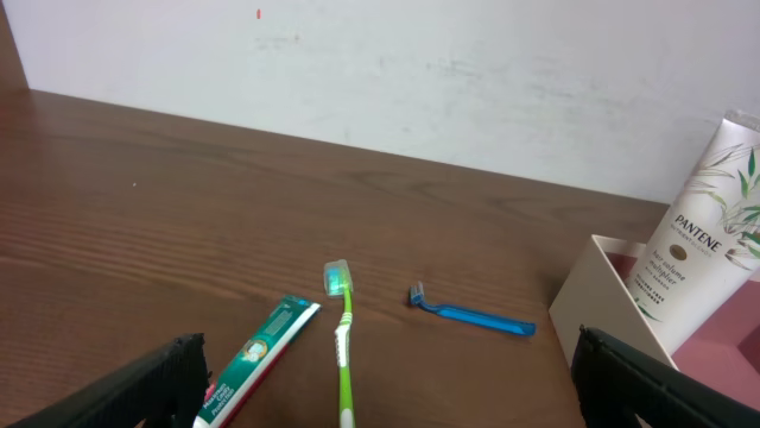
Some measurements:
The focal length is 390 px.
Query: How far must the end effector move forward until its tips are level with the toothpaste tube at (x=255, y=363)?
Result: 10.9 cm.
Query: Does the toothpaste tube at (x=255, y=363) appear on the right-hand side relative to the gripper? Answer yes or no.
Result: No.
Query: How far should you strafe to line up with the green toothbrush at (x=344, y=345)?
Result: Left by 2.7 cm.
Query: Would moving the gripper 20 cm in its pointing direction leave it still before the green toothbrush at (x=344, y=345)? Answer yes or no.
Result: No.
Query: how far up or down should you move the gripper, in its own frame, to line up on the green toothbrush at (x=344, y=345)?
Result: Down by 13.8 cm.
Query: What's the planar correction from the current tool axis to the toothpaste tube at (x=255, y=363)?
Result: Left by 8.1 cm; down by 12.3 cm.
